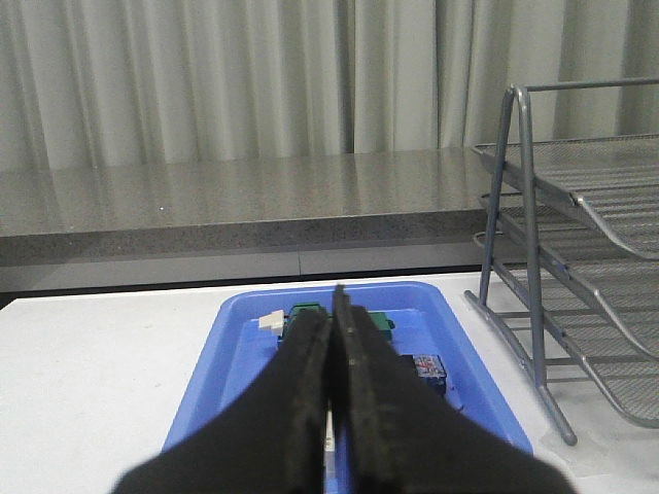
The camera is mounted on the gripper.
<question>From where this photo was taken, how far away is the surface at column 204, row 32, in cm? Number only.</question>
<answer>123.4</answer>
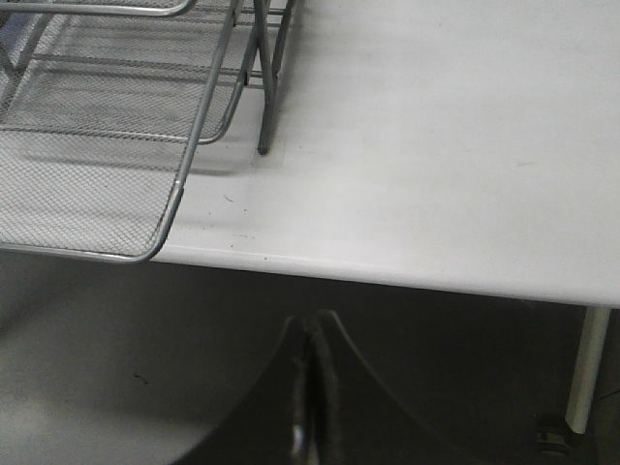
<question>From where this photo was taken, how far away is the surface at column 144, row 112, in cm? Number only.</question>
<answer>49.0</answer>
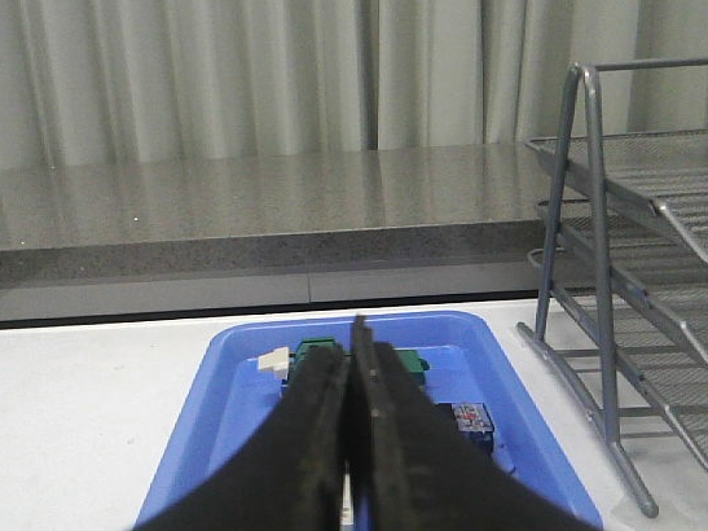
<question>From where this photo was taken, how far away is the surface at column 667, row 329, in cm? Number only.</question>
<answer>37.9</answer>
